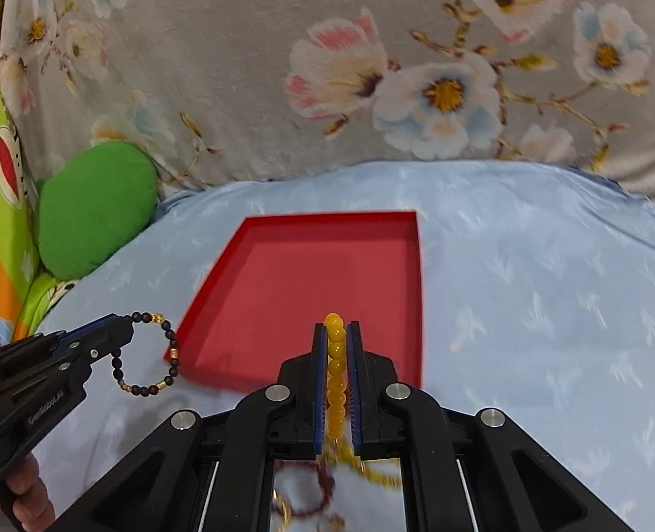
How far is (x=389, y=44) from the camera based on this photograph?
35.3 centimetres

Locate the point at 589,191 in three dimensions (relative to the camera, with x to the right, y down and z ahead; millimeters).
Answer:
(444, -124, 363)

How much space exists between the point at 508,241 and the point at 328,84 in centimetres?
36.1

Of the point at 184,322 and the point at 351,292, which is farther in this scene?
the point at 351,292

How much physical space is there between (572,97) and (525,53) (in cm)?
11.6

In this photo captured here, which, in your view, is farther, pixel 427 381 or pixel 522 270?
pixel 522 270

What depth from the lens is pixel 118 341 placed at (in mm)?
156

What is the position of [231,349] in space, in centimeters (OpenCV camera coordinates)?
(-10.7, 9.3, 31.6)

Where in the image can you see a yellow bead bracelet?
[336,370]

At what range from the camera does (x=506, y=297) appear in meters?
0.298

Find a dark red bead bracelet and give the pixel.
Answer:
(304, 488)

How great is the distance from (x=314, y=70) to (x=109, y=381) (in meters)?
0.541

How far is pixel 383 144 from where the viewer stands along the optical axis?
51.3cm

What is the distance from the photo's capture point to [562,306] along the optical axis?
0.885ft

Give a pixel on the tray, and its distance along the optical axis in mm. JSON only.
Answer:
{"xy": [306, 286], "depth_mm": 371}

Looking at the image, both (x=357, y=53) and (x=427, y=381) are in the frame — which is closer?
(x=427, y=381)

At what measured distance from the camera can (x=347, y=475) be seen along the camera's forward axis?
8.07 inches

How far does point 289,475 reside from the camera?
21.2 cm

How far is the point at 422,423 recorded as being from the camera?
60 mm

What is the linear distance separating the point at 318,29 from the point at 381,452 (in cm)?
48.5
